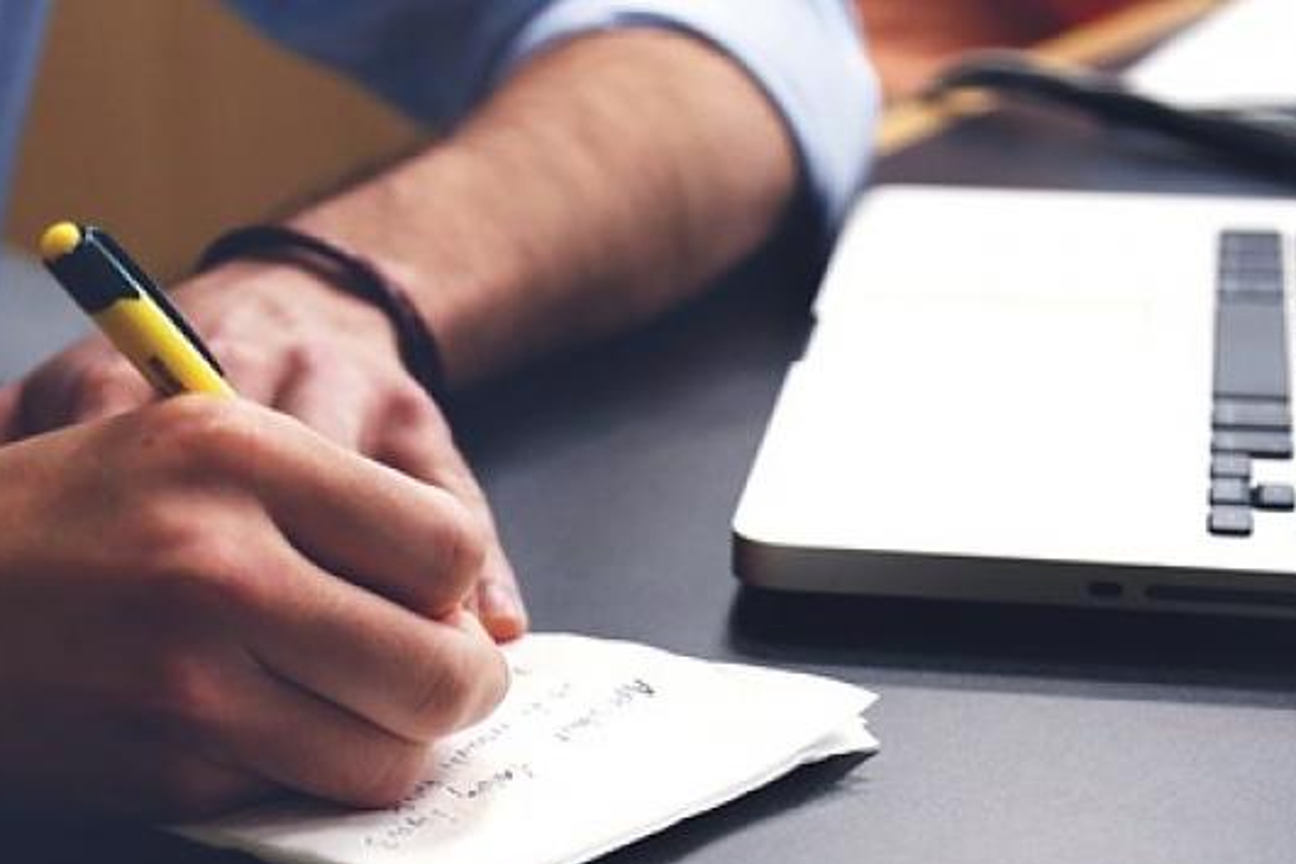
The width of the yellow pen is 1.2 centimeters.
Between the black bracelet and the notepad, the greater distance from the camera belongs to the black bracelet.
